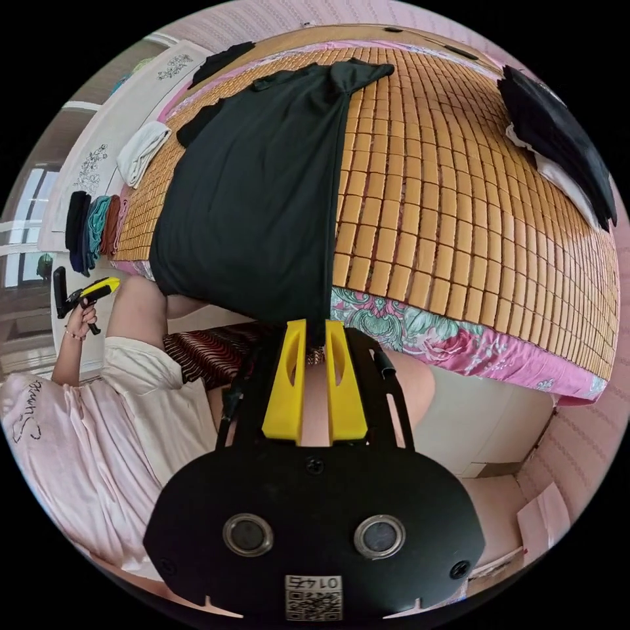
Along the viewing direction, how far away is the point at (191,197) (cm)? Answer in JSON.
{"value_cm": 27.2}

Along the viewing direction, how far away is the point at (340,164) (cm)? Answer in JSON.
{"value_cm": 18.5}

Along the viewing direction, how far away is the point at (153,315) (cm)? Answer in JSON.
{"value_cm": 37.3}

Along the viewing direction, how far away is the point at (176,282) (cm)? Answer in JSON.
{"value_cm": 31.5}

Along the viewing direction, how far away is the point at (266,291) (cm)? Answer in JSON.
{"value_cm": 24.2}

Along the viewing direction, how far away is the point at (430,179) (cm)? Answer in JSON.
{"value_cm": 15.8}

